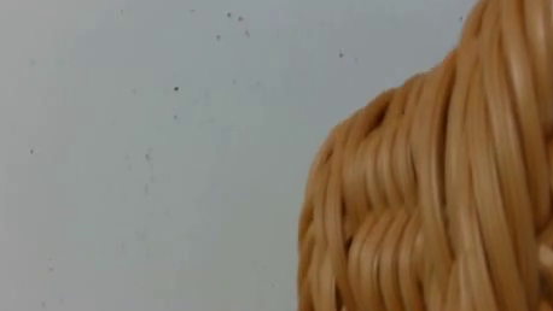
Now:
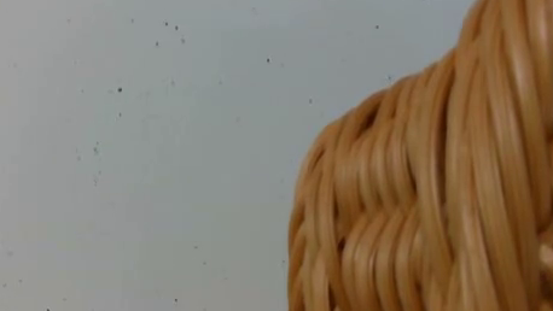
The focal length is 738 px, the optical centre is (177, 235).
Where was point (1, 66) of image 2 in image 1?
[46, 62]
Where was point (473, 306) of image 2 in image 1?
moved
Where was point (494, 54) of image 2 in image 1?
moved
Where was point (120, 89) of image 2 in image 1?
[176, 88]
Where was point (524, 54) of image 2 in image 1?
moved
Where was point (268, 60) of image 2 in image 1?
[340, 55]
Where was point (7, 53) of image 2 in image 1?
[53, 47]
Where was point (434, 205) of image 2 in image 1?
moved
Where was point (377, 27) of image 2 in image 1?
[460, 18]
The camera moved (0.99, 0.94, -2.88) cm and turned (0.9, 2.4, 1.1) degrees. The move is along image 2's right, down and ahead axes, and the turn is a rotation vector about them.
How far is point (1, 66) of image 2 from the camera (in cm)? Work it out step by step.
Match in image 1: (46, 62)
Lens distortion: small
With the camera's turn undone = (46, 62) rotated by (-0.9, -2.4, -1.1) degrees = (11, 76)
Shift in x = 11 - 1 = 10 px
Pixels from centre = 11 - 177 = -166 px
Depth = (focal length · move right - pixels from centre · move ahead) / shift = (738 · 0.99 - (-166) · (-2.88)) / 10 = (730.62 - 478.08) / 10 = 252.54 / 10 = 25.3 cm
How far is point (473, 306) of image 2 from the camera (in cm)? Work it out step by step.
Match in image 1: it moved, so can't triangulate
Estimated depth ≈ 11.3 cm
